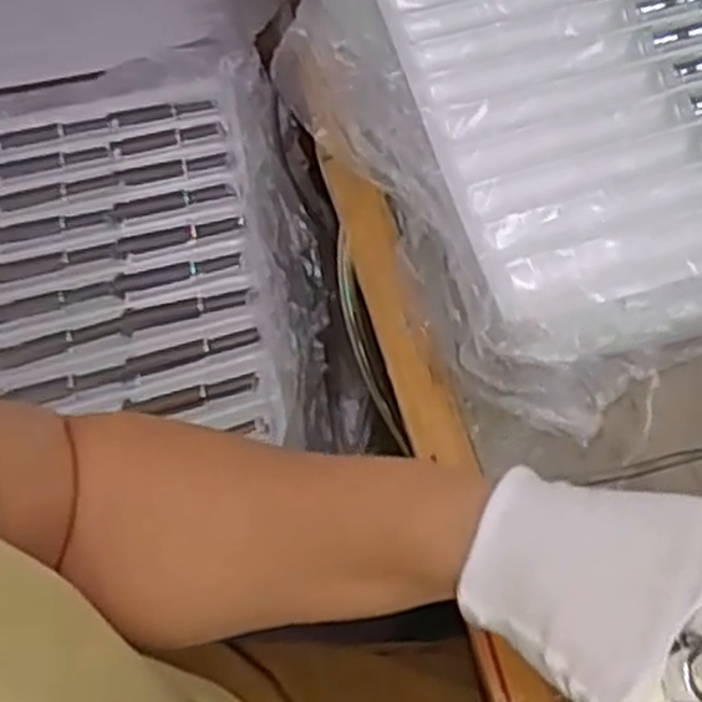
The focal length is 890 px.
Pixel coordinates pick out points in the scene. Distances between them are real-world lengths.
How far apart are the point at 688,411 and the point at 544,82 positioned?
217 mm

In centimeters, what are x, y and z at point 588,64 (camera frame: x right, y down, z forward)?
(15.0, -18.2, 53.1)

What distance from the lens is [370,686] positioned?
519mm

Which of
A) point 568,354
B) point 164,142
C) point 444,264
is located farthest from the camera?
point 164,142

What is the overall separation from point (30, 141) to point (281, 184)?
0.587ft

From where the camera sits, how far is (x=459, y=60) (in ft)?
1.78

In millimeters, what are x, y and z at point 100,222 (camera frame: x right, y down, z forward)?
(-164, -90, 632)

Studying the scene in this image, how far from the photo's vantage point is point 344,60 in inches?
20.77

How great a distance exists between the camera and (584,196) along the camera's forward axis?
1.598ft

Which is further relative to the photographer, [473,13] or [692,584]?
[473,13]

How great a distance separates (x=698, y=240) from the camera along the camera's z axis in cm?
46.1

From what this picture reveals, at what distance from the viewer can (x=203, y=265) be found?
60.6 centimetres

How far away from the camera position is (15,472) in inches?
14.01

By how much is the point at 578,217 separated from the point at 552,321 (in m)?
0.07

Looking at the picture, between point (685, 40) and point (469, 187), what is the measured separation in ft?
0.61

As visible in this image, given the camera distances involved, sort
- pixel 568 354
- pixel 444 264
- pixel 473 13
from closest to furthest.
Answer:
1. pixel 568 354
2. pixel 444 264
3. pixel 473 13

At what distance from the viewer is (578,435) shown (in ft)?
1.46

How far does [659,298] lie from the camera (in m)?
0.45

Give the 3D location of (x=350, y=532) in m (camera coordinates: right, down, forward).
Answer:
(0.002, 0.062, 0.341)

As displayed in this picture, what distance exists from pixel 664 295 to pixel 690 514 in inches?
6.94

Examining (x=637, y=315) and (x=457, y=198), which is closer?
(x=637, y=315)

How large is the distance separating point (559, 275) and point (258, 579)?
212 mm
